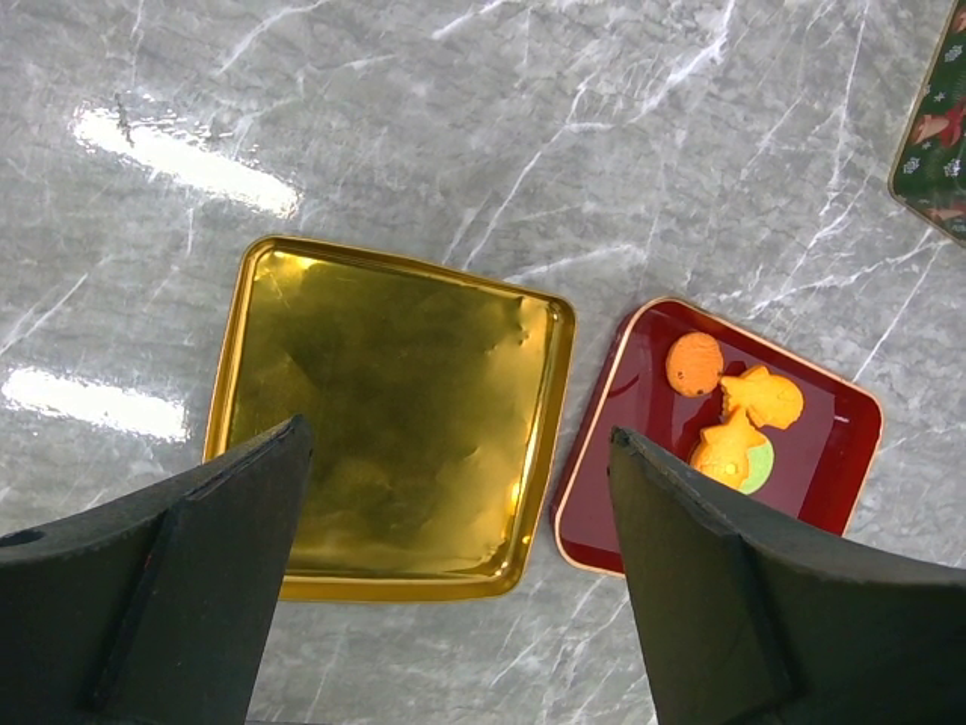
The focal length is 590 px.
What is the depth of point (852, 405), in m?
0.421
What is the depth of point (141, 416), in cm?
26.9
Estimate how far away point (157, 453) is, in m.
0.274
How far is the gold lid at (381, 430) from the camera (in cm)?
30.8
